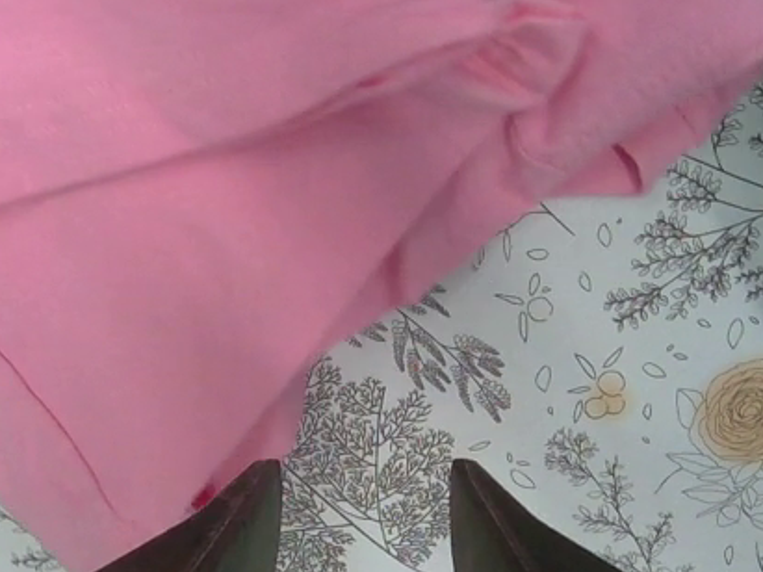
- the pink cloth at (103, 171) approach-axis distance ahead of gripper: 3.7 inches
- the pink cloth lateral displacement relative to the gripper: 2.9 inches left
